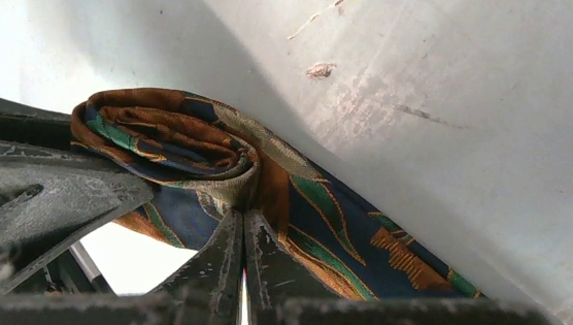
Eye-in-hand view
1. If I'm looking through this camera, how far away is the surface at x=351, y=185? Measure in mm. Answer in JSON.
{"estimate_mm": 138}
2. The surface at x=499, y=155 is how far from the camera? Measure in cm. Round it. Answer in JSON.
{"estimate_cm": 11}
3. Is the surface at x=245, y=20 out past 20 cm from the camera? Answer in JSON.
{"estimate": false}
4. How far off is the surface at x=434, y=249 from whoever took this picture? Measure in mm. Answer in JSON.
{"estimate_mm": 128}
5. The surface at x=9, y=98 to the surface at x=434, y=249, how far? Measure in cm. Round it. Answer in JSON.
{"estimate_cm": 31}
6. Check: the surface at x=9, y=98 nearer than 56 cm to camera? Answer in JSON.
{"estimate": true}
